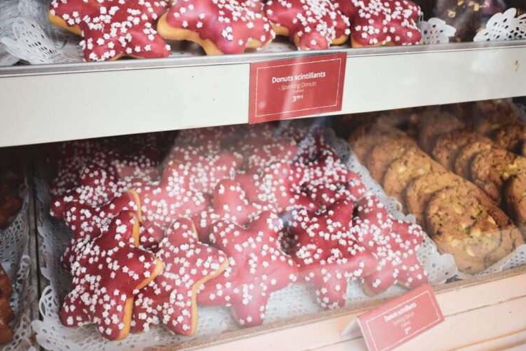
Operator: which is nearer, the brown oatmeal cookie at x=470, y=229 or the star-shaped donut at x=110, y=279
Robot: The star-shaped donut
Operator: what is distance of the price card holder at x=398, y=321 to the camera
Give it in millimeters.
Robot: About 538mm
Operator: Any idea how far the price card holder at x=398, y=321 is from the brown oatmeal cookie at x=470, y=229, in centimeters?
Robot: About 11.6cm
